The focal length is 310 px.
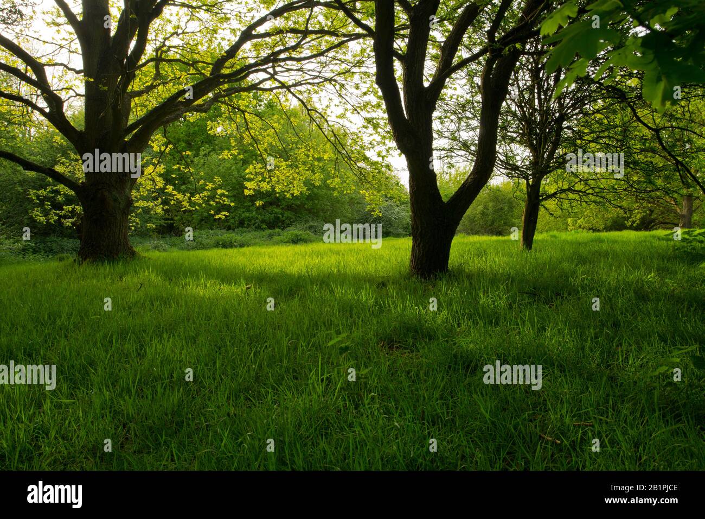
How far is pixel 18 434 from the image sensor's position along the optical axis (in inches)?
69.6

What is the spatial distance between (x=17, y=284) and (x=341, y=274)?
5549mm

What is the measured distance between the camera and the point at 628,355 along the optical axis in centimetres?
249

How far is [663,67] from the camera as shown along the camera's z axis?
1.08 metres

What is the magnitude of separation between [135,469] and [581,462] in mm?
2272

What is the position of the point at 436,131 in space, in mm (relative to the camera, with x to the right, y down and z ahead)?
(1936, -2951, 7121)

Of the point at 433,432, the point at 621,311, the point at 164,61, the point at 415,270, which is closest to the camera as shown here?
the point at 433,432

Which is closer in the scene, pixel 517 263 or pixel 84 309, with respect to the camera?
pixel 84 309

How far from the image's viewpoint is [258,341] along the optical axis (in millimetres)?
2971

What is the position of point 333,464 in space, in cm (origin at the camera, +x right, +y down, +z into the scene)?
(-10, 105, 158)

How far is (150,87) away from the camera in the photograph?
27.9 feet

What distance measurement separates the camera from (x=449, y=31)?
626 cm

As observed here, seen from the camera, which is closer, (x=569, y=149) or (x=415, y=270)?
(x=415, y=270)

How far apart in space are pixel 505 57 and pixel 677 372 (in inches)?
184

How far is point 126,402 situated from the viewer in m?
2.03

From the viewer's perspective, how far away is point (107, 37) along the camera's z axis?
25.4 feet

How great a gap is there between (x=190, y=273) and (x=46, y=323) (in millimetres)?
2857

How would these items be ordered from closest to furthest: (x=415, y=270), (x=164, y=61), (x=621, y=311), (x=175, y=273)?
(x=621, y=311) < (x=415, y=270) < (x=175, y=273) < (x=164, y=61)

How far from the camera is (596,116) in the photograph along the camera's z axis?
6535 millimetres

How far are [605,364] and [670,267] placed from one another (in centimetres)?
425

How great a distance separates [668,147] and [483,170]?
3.74m

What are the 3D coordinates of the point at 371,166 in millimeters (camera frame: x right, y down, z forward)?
(482, -2330, 7719)

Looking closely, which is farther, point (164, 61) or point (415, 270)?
point (164, 61)
